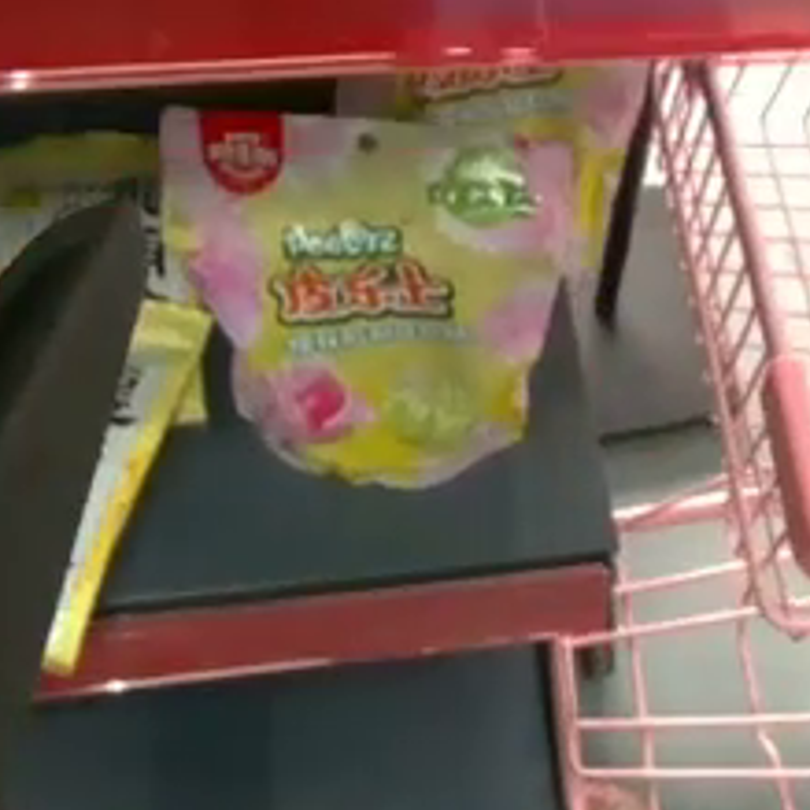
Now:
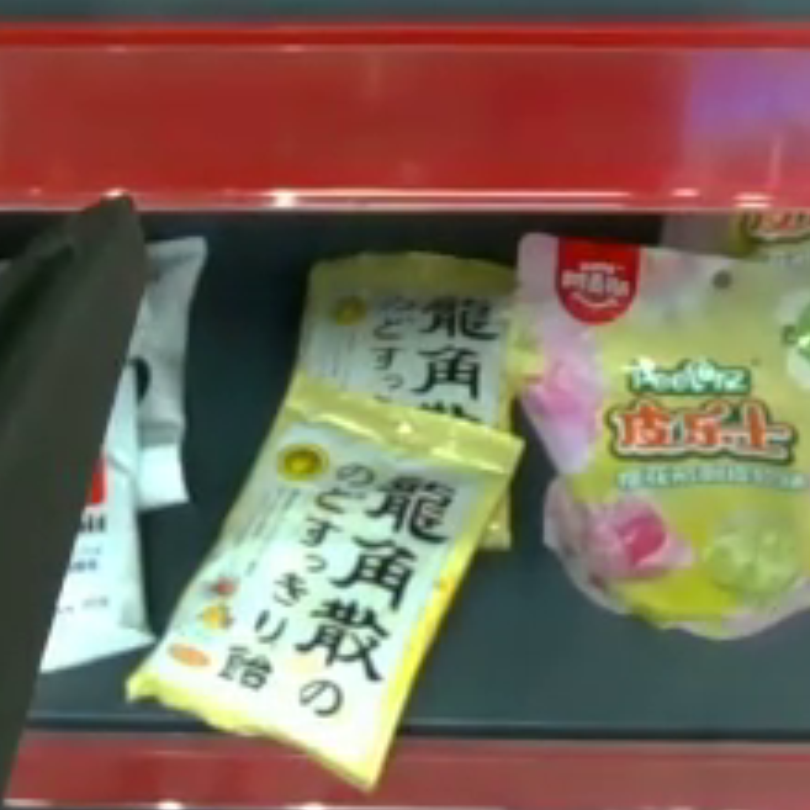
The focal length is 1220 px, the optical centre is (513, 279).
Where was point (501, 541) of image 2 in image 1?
[195, 416]
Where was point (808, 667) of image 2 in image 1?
[499, 505]
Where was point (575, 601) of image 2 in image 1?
[272, 466]
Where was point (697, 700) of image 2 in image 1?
[393, 548]
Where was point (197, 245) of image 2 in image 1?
out of view
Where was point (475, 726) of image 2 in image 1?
[177, 598]
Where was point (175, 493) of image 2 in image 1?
out of view
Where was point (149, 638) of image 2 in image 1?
out of view
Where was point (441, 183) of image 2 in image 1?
out of view
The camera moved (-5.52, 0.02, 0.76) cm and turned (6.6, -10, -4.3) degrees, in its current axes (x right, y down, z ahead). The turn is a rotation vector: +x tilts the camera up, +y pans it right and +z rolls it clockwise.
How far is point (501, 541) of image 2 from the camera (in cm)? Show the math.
In image 1: (195, 416)
Lens distortion: small
With the camera's turn undone = (195, 416) rotated by (-6.6, 10, 4.3) degrees = (397, 538)
Shift in x = 397 − 501 = -104 px
Pixels from centre = 397 − 513 = -116 px
Depth = (focal length × move right − pixels from centre × move ahead) / shift = (1220 × (-5.52) − (-116) × 0.76) / (-104) = (-6734.4 − (-88.16)) / (-104) = -6646.24 / (-104) = 63.9 cm
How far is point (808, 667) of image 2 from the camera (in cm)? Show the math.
In image 1: (499, 505)
Lens distortion: small
With the camera's turn undone = (499, 505) rotated by (-6.6, 10, 4.3) degrees = (693, 665)
Shift in x = 693 − 808 = -115 px
Pixels from centre = 693 − 513 = 180 px
Depth = (focal length × move right − pixels from centre × move ahead) / shift = (1220 × (-5.52) − 180 × 0.76) / (-115) = (-6734.4 − 136.8) / (-115) = -6871.2 / (-115) = 59.7 cm
